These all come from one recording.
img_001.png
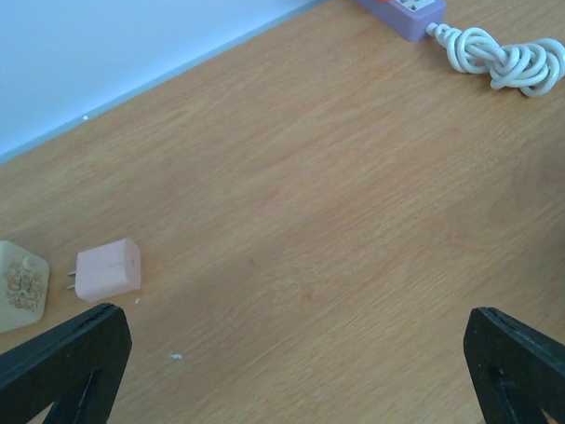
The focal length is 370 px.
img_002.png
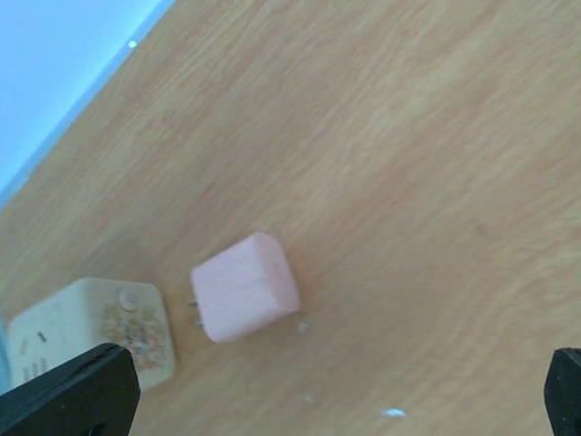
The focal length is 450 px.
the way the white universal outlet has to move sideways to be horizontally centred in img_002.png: right.
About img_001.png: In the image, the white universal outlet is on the right.
